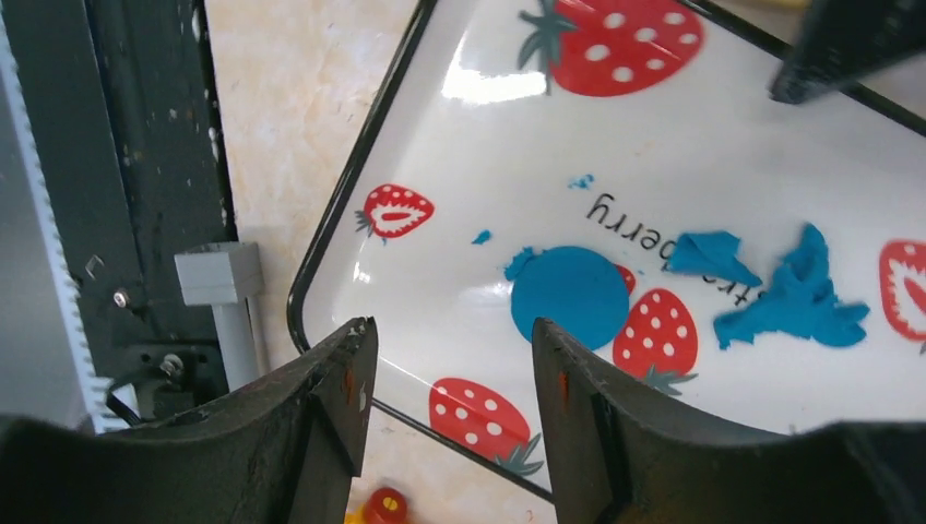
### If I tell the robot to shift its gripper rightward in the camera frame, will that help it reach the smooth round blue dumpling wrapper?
yes

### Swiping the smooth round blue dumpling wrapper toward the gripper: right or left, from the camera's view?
left

